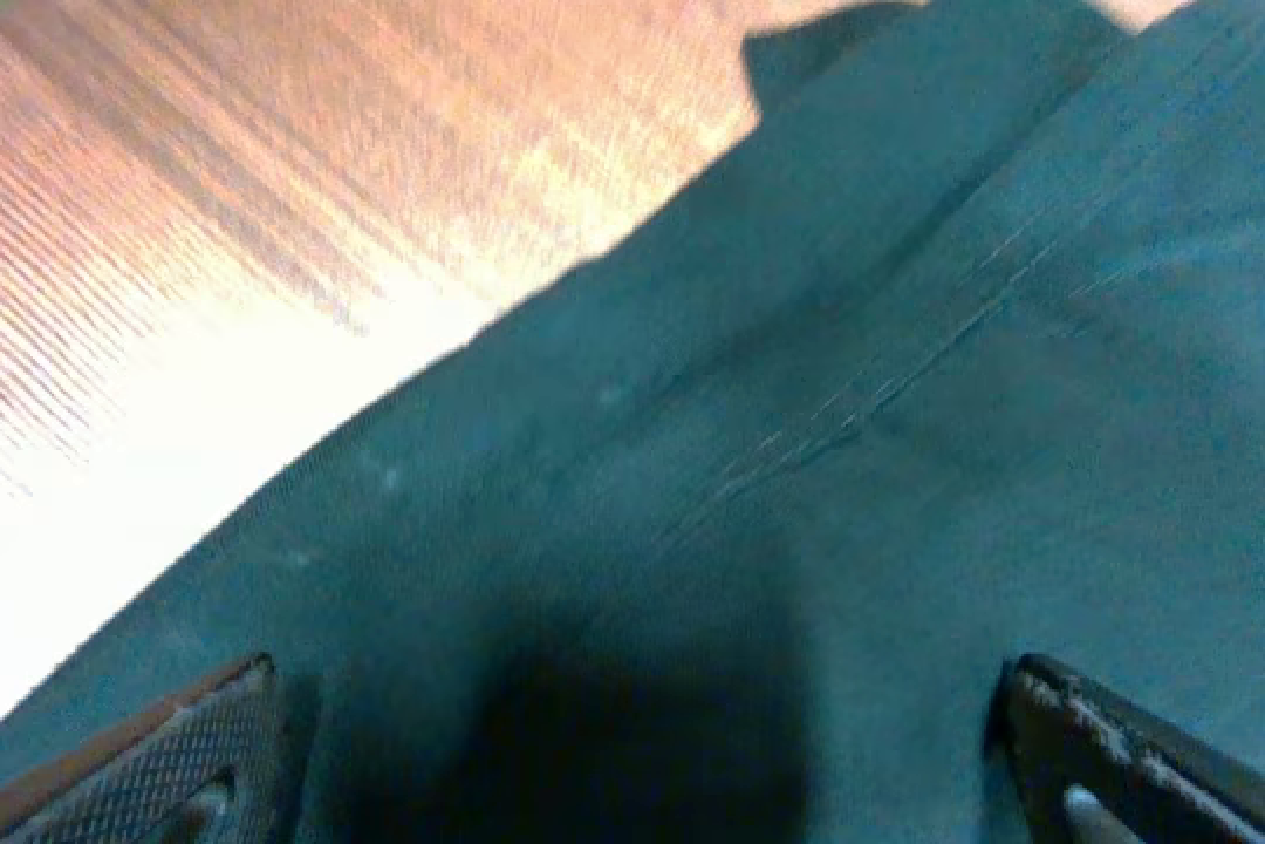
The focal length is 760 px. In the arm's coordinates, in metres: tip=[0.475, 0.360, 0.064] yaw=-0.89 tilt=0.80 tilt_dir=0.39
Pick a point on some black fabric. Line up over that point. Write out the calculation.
Black fabric: at (945, 413)
Going straight down, the gripper lands at: (586, 682)
Gap right in the image ≈ 0.066 m
Gap up in the image ≈ 0.050 m
Image right, in the arm's axes = (cos(yaw), sin(yaw)) = (cos(-0.89), sin(-0.89)) = (0.629, -0.777)
Image up, in the arm's axes = (-sin(yaw), cos(yaw)) = (0.777, 0.629)
Move = gap right × image right + gap up × image up = 0.066 × (0.629, -0.777) + 0.050 × (0.777, 0.629) = (0.080, -0.020) m
New position = tip + move = (0.475, 0.360) + (0.080, -0.020) = (0.555, 0.340) m
Length of the move = √(0.080² + (-0.020)²) = 0.082 m
Lined up to begin with (within 0.02 m)? 0.082 ≥ 0.02, so no
